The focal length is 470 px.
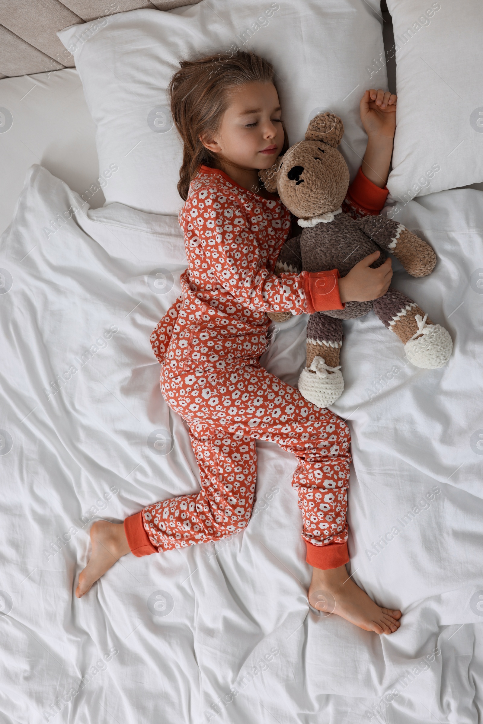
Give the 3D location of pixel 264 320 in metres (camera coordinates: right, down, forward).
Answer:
(0.06, -0.10, 1.14)

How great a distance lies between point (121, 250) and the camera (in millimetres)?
1234

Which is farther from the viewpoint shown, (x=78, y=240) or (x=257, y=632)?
(x=78, y=240)

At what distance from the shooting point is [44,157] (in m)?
1.41

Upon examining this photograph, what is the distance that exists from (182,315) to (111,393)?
0.27 m

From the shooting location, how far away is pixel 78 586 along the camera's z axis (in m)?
1.09

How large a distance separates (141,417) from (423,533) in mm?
681

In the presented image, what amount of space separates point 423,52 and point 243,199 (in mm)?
476

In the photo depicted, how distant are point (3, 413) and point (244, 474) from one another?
64cm

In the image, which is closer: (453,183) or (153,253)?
(453,183)

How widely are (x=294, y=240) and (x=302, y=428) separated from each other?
0.42 m

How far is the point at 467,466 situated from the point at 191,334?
65 centimetres

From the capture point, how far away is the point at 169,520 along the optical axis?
3.58 ft

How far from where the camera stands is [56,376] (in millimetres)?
1214

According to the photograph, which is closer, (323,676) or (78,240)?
(323,676)

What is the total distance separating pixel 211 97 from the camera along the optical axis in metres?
1.06

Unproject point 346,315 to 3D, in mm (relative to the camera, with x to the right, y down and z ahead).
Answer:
(226, -101, 1012)

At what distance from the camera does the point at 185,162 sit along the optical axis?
3.79 ft

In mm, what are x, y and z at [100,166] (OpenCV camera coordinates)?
(-386, -537, 1282)

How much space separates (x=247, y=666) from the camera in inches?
38.6

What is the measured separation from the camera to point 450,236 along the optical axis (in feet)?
3.29
